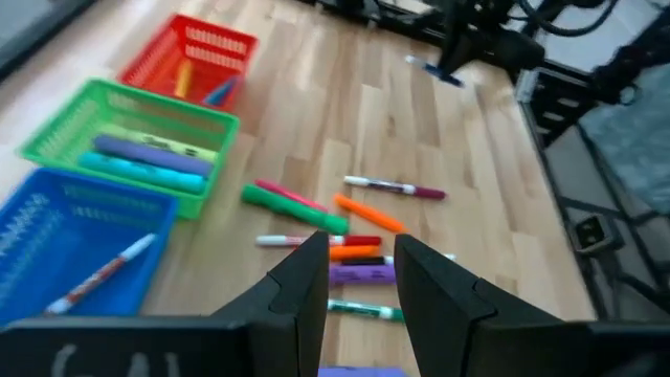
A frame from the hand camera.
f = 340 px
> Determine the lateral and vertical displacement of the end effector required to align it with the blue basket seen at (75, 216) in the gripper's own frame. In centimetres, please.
24.5 cm left; 6.9 cm down
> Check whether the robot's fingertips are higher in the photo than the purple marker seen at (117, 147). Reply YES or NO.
NO
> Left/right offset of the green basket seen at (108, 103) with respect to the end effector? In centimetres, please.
24.8 cm left
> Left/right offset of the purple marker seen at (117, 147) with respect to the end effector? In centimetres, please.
23.6 cm left
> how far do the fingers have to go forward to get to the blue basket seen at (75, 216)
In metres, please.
0.178 m
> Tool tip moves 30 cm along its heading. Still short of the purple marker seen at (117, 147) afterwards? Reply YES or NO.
NO
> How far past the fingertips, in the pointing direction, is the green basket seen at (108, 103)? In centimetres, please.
26.1 cm
